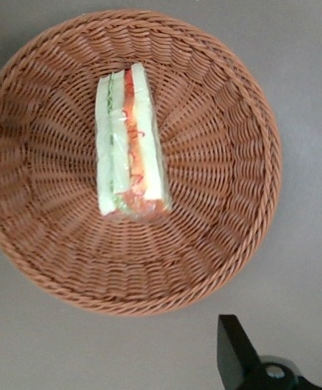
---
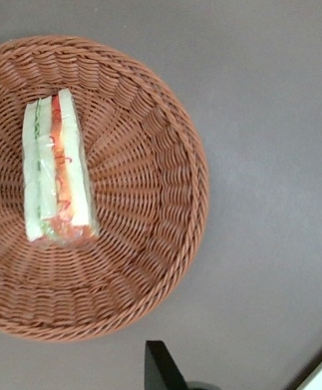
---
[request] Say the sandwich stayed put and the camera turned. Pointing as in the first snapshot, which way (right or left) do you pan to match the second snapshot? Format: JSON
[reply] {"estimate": "right"}
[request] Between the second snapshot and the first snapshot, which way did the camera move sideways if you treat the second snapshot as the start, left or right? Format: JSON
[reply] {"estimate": "left"}
